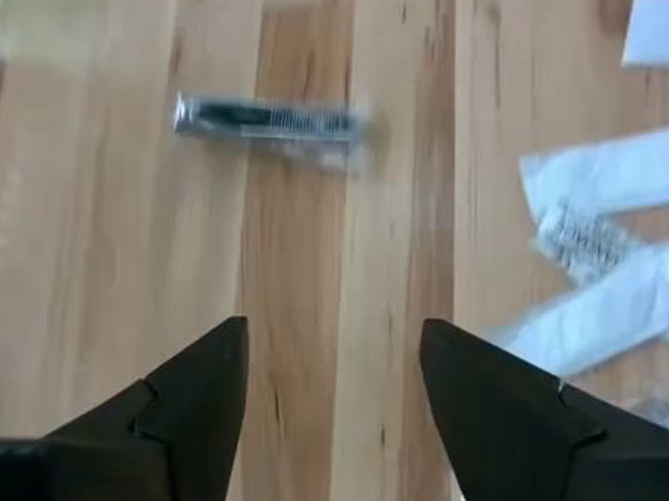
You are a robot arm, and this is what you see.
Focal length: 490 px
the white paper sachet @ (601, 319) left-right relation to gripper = Right
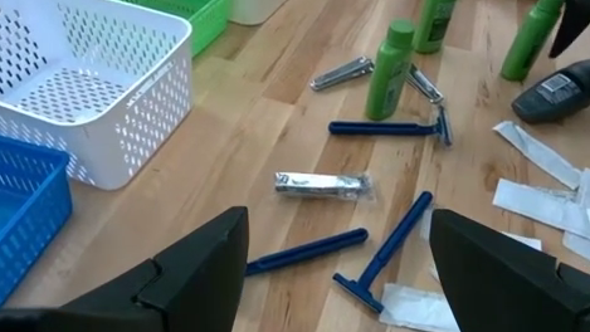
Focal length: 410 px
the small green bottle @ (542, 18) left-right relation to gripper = Right
